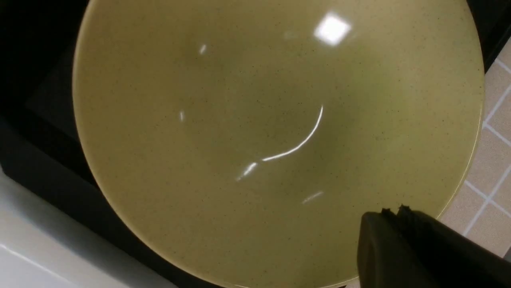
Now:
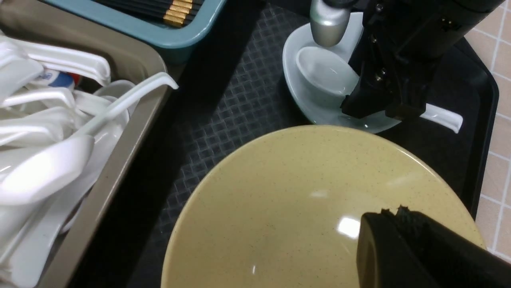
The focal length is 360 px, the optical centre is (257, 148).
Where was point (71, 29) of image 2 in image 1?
out of view
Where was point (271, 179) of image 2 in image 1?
out of view
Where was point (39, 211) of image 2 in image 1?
out of view
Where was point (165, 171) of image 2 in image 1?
out of view
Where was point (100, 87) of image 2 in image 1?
out of view
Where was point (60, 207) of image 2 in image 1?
out of view
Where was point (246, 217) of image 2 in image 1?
out of view
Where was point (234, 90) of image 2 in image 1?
out of view
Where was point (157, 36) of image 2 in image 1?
out of view
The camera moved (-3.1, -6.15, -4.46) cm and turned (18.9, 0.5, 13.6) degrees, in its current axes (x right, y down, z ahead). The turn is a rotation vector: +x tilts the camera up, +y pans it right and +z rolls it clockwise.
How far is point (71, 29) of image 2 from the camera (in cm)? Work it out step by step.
In image 1: out of view, so can't triangulate
Depth ≈ 28.4 cm
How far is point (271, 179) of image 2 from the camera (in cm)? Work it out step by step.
In image 1: out of view, so can't triangulate
Depth ≈ 27.7 cm
